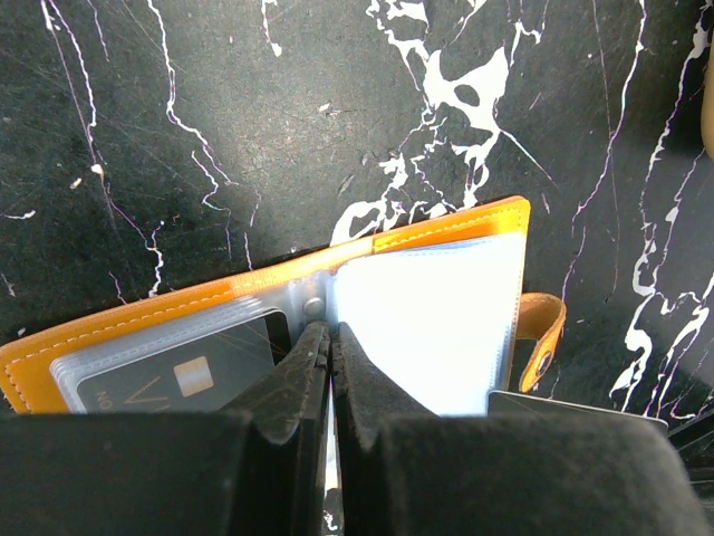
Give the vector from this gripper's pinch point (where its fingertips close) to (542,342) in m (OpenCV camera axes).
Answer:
(0.076, 0.008, 0.027)

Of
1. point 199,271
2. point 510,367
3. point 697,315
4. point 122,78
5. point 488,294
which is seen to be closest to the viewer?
point 122,78

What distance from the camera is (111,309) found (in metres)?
0.12

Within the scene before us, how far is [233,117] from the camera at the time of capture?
0.363 feet

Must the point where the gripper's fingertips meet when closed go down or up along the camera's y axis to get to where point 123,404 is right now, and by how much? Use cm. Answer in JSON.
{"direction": "down", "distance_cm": 1.8}

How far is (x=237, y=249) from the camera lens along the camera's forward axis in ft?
0.41

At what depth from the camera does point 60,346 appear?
11.5 cm

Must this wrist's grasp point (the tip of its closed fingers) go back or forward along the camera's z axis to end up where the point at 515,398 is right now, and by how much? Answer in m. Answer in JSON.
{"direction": "forward", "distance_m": 0.028}

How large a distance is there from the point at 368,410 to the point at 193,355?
0.07m

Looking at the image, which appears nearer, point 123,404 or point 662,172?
point 123,404

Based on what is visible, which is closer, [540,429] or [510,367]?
[540,429]

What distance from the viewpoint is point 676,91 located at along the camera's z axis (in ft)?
0.57

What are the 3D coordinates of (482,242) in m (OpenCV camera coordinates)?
(0.040, -0.008, 0.156)

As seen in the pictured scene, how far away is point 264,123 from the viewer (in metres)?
0.12

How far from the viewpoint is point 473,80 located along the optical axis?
0.441 feet

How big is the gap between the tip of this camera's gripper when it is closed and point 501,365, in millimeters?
72

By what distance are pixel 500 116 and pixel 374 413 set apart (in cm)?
10.2

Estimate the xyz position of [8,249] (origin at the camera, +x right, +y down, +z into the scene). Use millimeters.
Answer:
(-77, -4, 102)

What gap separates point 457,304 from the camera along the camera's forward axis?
0.526 ft

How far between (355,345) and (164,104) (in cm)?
7.1

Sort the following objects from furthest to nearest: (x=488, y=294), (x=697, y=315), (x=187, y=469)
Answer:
(x=697, y=315)
(x=488, y=294)
(x=187, y=469)

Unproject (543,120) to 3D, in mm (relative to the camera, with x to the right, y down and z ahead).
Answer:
(58, -46, 152)

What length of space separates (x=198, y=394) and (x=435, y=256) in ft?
0.27

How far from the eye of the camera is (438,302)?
0.16m

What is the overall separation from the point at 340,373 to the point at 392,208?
5.9 cm

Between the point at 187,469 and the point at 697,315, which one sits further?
the point at 697,315

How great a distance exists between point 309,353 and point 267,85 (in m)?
0.06
